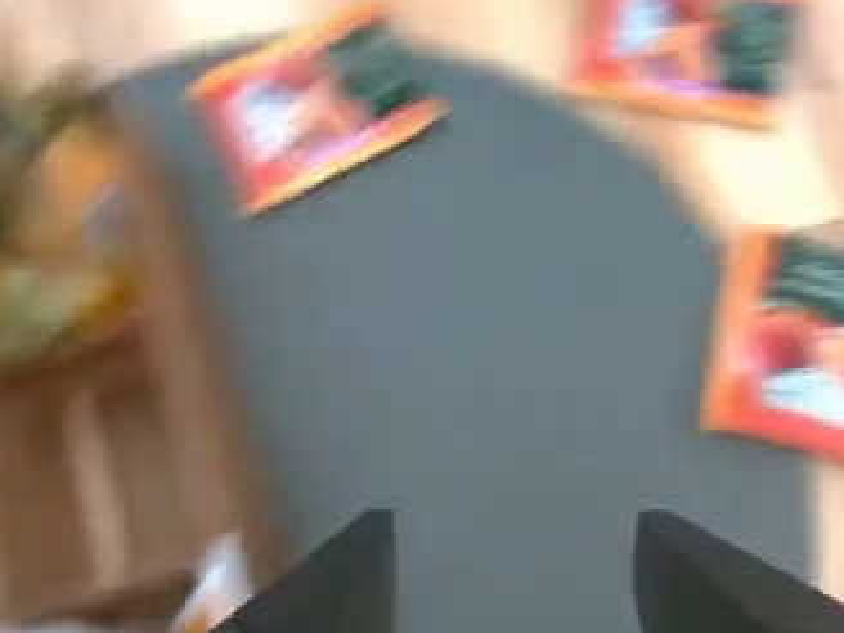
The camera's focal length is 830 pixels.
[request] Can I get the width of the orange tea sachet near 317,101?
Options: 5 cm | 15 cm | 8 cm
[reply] 8 cm
